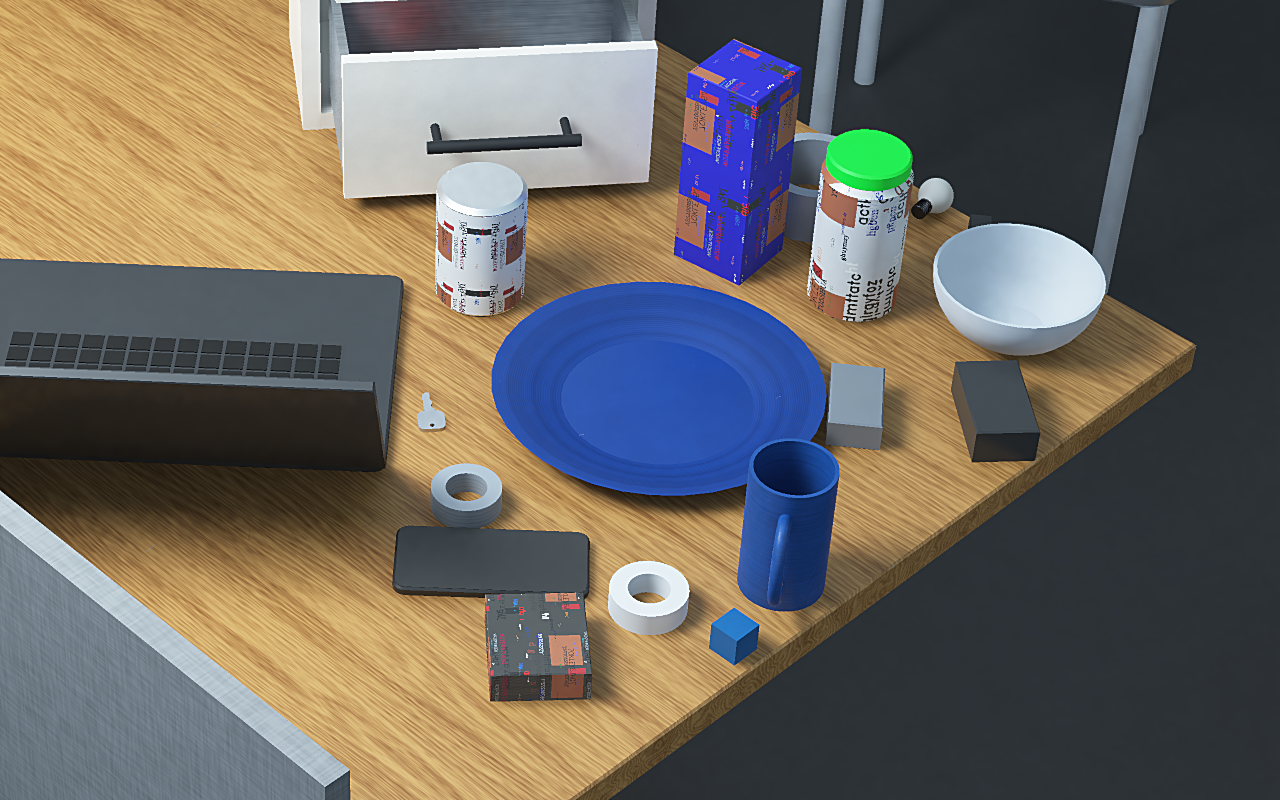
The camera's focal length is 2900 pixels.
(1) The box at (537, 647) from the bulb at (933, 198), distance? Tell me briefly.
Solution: Around 0.66 m, point to point.
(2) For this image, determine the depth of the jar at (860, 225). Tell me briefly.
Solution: Looks like 2.35 m.
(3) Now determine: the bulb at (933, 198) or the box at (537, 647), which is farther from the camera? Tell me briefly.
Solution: Looks like the bulb.
